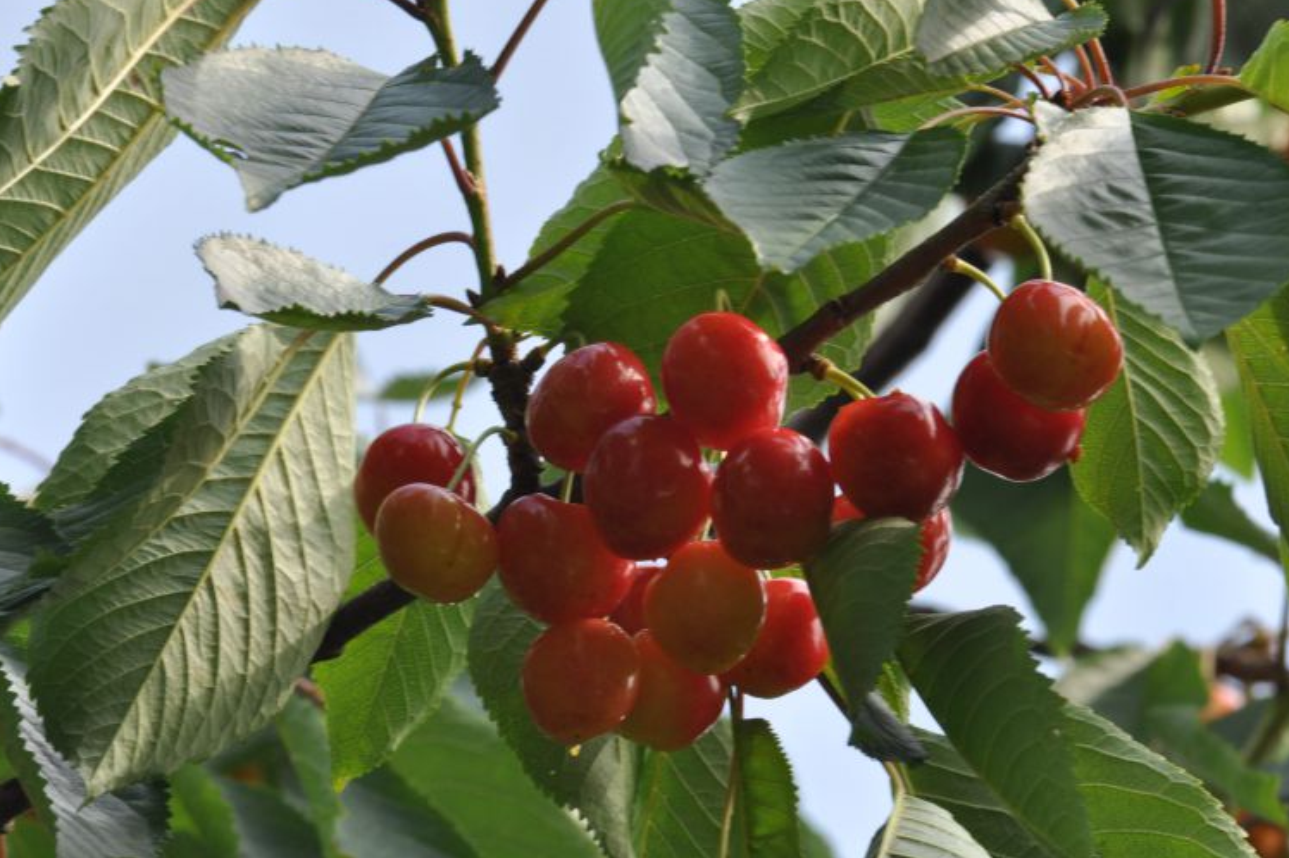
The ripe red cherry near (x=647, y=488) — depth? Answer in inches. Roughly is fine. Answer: 17
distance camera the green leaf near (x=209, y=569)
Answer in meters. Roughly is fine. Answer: 0.46
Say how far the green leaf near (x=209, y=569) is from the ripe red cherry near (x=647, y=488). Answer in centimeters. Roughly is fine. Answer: 7
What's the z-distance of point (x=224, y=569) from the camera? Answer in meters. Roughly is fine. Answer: 0.47
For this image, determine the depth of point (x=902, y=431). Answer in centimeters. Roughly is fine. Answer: 44
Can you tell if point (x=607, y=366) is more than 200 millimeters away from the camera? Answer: yes
